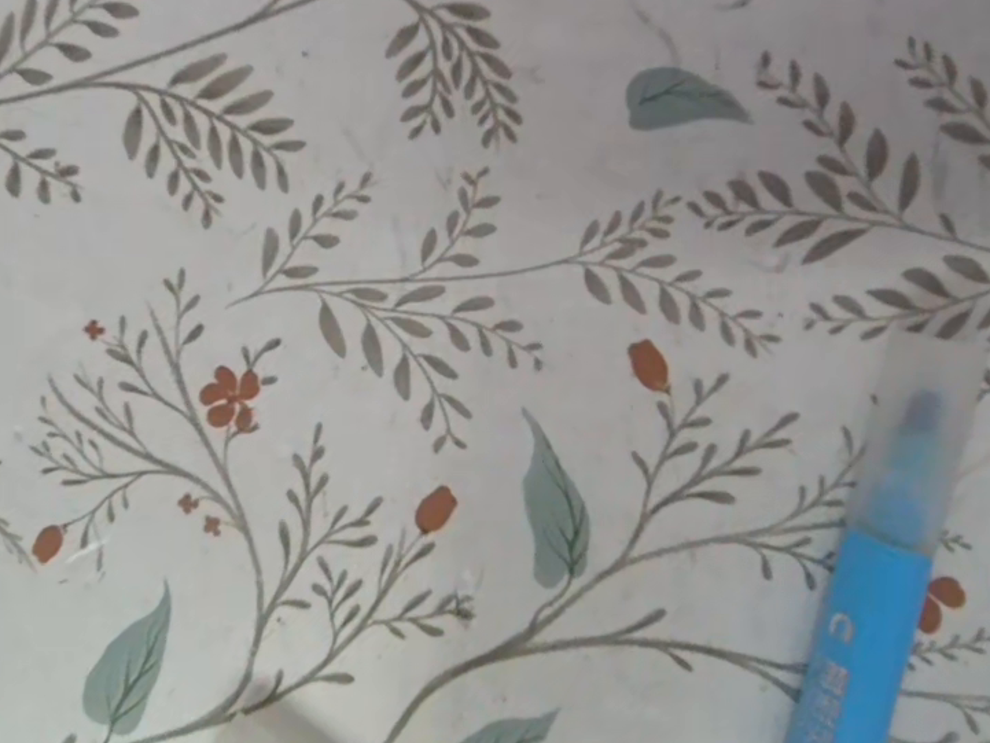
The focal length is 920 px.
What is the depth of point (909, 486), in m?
0.165
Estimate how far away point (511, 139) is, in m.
0.185
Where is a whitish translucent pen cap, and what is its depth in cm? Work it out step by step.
Position in the image: (930, 371)
Edges: (893, 544), (939, 339)
Size in pixels = sqrt((939 - 893)^2 + (544 - 339)^2) = 210 px
True size ≈ 3.6 cm
Distance = focal length * true size / size in pixels = 920 * 3.6 / 210 = 15.8 cm
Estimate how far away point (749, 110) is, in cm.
17.8
